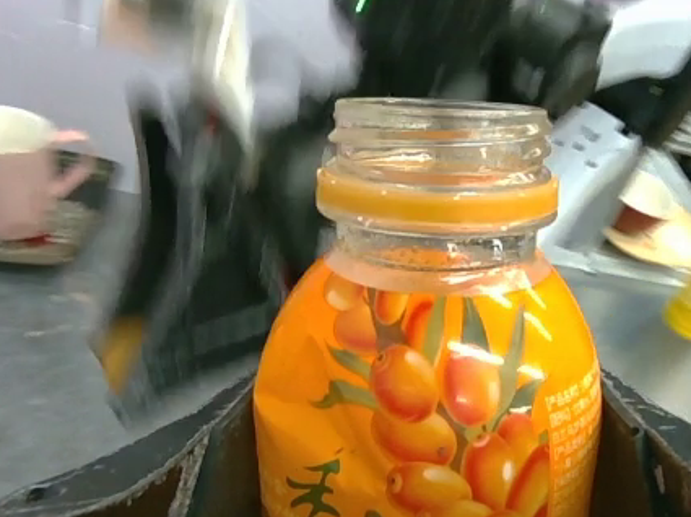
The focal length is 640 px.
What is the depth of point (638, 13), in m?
0.40
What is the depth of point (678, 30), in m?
0.45
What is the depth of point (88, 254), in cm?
66.2
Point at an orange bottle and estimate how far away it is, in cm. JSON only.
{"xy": [430, 381], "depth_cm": 9.3}
